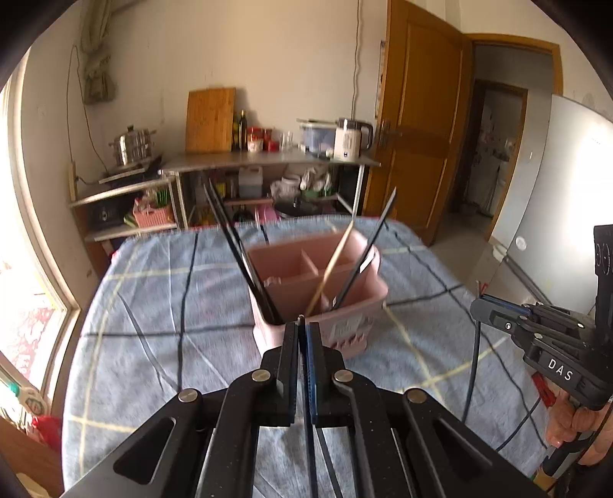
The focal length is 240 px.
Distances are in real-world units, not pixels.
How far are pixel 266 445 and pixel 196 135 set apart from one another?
1.576 metres

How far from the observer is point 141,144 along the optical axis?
3.093ft

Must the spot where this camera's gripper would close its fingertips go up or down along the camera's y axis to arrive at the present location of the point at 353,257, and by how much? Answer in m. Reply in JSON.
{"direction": "up", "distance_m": 0.049}

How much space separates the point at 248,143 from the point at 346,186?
70.7 cm

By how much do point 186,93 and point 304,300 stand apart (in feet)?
5.204

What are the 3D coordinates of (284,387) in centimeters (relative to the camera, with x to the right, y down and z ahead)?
(-0.7, 4.2, 7.6)

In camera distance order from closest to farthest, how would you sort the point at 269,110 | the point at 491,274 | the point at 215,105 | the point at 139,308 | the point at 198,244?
the point at 139,308 → the point at 198,244 → the point at 215,105 → the point at 269,110 → the point at 491,274

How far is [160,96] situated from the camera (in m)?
1.000

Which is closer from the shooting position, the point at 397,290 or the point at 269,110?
the point at 397,290

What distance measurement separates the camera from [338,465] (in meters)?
0.189

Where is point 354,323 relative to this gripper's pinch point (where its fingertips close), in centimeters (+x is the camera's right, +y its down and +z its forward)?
(5.9, 2.8, 13.2)

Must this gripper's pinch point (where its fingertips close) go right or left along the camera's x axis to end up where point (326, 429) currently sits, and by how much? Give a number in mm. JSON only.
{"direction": "right", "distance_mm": 26}

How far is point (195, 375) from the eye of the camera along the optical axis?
0.861ft

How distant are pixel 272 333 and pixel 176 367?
16.8 cm

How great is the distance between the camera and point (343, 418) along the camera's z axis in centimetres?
6.6

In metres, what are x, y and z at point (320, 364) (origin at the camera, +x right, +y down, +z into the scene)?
(0.006, 0.038, 0.087)

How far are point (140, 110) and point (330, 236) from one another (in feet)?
5.408

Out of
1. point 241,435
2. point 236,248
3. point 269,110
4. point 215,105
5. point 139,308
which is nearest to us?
point 241,435

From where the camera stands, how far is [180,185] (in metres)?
1.050

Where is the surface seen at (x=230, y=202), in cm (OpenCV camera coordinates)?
(-48.4, -42.9, 145.4)

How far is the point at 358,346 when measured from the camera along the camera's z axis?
31.2 cm

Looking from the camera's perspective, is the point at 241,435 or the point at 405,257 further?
the point at 405,257

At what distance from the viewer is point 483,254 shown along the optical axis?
1.971 meters

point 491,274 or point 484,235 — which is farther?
point 484,235

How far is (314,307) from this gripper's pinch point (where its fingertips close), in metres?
0.141

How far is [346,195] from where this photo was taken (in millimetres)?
1507

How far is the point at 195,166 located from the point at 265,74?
796mm
